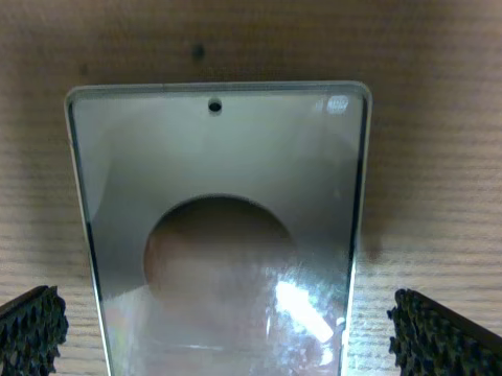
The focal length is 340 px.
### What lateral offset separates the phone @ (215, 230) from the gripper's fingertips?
0.4 centimetres to the left.

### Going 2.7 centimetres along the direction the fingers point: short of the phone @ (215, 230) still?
No.

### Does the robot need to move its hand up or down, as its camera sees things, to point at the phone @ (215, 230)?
Up.

